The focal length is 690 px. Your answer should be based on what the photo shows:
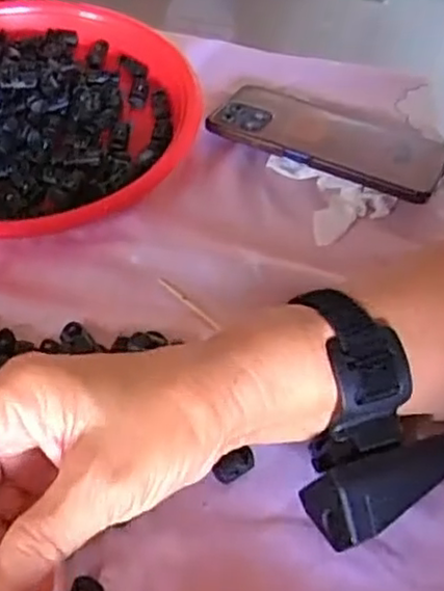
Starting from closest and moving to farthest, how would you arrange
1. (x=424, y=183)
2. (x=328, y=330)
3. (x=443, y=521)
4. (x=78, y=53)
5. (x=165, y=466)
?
(x=165, y=466) < (x=328, y=330) < (x=443, y=521) < (x=424, y=183) < (x=78, y=53)

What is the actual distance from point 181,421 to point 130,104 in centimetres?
30.4

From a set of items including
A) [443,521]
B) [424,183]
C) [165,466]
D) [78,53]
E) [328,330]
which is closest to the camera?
[165,466]

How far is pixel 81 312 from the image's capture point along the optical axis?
39.6 centimetres

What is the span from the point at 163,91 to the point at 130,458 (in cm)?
33.0

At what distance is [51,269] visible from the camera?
0.413 m

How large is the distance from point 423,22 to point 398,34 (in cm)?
6.6

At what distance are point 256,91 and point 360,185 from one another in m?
0.125

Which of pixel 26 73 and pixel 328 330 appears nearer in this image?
pixel 328 330

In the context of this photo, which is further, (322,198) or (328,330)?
(322,198)

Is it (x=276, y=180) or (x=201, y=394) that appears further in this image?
(x=276, y=180)

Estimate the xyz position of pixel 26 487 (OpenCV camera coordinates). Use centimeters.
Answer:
(-7.9, 7.5, 28.8)

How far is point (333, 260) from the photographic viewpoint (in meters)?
0.430

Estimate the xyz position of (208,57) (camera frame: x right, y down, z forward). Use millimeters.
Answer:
(-11, -201, 556)

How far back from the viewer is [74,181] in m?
0.434

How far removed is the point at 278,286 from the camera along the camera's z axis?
1.364 ft

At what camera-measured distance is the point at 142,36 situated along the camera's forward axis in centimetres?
52.5

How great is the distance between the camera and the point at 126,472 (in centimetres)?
25.6

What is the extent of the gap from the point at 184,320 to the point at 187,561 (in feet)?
0.407

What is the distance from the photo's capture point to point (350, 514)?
315mm

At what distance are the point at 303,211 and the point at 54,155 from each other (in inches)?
6.82

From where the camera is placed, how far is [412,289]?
0.345 metres

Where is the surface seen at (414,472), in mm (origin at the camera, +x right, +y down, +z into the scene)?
(85, 76, 339)
